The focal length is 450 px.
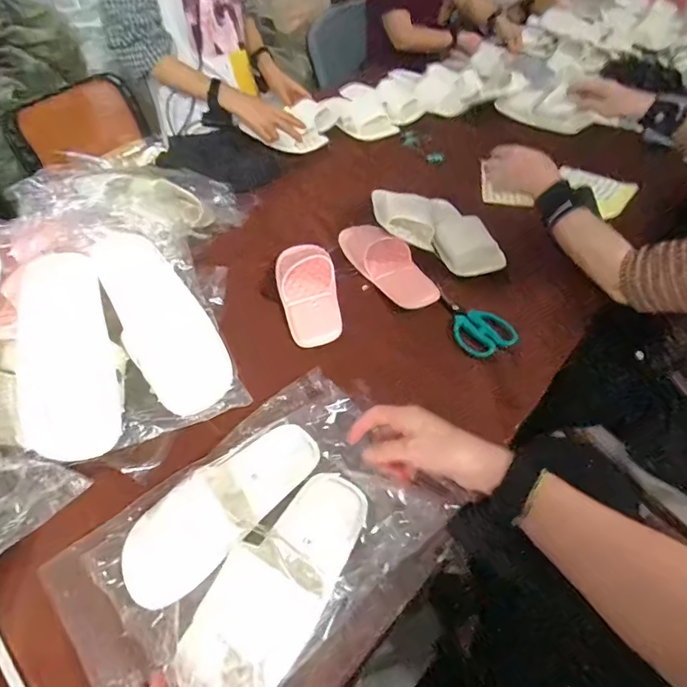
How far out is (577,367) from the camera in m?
0.973

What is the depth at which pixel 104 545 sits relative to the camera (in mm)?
485

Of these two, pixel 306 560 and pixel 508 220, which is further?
pixel 508 220

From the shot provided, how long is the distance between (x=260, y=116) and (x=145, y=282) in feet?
1.925

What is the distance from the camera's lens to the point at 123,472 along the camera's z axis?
547 mm

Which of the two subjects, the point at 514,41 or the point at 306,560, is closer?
the point at 306,560

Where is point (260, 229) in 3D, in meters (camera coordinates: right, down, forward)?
(-0.161, -0.223, 0.878)

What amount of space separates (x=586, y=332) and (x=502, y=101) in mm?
679

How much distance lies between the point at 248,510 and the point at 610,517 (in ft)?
1.161

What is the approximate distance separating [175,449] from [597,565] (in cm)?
46.8

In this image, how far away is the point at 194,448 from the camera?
0.578 m

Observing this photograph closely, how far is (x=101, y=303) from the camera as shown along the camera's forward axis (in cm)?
60.2

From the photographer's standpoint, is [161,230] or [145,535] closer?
[145,535]

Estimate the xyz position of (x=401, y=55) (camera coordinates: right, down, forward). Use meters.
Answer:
(0.238, -1.179, 1.842)

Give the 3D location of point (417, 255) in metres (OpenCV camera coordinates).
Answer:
(0.129, -0.152, 0.778)

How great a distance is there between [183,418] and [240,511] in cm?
15.3

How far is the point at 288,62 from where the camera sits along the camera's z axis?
6.752 ft

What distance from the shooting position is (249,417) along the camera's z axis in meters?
0.583

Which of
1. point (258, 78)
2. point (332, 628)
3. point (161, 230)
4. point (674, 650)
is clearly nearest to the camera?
point (674, 650)

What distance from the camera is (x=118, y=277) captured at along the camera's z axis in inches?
24.69

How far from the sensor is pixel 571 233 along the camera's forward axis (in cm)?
75.4

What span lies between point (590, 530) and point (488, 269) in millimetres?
496

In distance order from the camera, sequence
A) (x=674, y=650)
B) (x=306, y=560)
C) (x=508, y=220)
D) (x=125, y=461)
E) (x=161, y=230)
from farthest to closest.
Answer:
(x=508, y=220) → (x=161, y=230) → (x=125, y=461) → (x=306, y=560) → (x=674, y=650)
